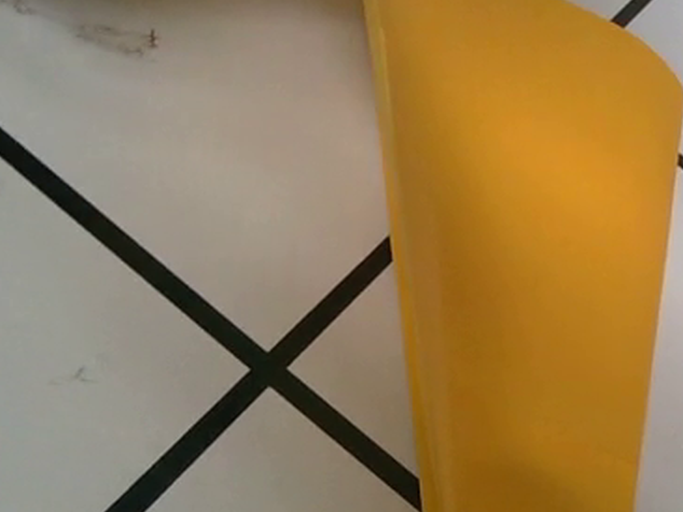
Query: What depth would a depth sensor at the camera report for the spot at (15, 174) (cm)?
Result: roughly 12.9 cm
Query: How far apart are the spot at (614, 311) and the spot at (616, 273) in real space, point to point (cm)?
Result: roughly 0.8 cm
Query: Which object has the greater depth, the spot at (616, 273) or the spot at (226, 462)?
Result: the spot at (616, 273)
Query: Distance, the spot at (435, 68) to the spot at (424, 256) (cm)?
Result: roughly 4.3 cm
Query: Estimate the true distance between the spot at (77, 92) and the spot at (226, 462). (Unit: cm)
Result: roughly 7.2 cm
